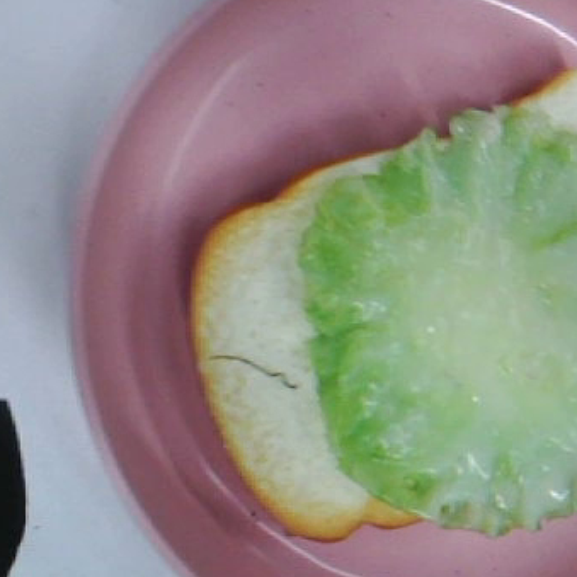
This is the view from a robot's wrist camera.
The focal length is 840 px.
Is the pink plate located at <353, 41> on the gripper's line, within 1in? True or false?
false
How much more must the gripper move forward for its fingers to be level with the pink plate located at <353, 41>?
14.9cm
